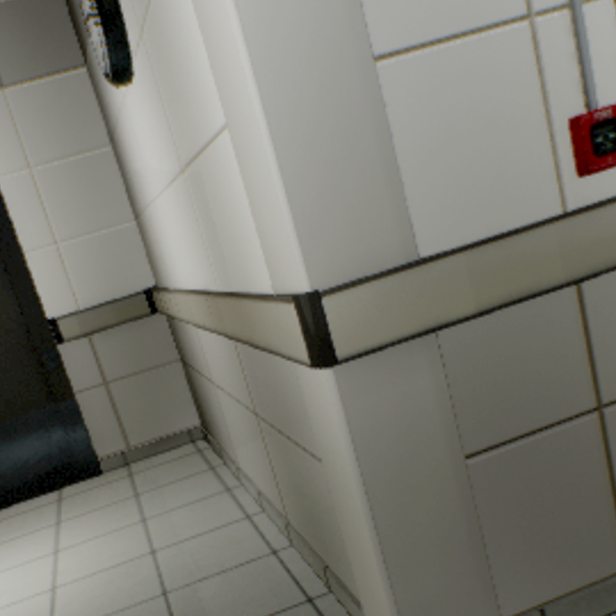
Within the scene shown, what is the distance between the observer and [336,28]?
1.76 meters

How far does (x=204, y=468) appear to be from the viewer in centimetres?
450

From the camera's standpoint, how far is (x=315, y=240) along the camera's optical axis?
1764 mm

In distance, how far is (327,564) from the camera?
8.42ft

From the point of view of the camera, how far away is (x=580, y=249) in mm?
1954

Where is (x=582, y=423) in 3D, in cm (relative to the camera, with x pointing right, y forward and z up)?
(74, 204, -33)

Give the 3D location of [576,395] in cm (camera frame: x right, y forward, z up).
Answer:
(71, 203, -25)

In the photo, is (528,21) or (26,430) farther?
(26,430)

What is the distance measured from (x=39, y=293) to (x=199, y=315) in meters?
2.08

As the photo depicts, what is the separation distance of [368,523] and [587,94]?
119 centimetres

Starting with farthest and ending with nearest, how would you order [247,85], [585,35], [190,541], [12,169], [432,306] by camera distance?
[12,169], [190,541], [585,35], [432,306], [247,85]

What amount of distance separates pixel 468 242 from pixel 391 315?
11.4 inches

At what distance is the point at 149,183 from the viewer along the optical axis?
3.87m

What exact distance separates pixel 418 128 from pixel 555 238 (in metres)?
0.44

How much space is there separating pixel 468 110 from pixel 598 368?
763mm

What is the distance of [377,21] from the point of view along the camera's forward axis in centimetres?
182

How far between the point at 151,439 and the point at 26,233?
1.64 metres

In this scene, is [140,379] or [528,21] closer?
[528,21]

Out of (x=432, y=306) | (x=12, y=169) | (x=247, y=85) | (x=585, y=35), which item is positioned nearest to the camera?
(x=247, y=85)

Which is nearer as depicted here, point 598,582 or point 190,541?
point 598,582

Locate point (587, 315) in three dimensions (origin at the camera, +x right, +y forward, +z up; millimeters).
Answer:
(728, 2032, -40)

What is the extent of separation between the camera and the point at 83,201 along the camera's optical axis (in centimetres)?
496

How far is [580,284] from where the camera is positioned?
2.02 m
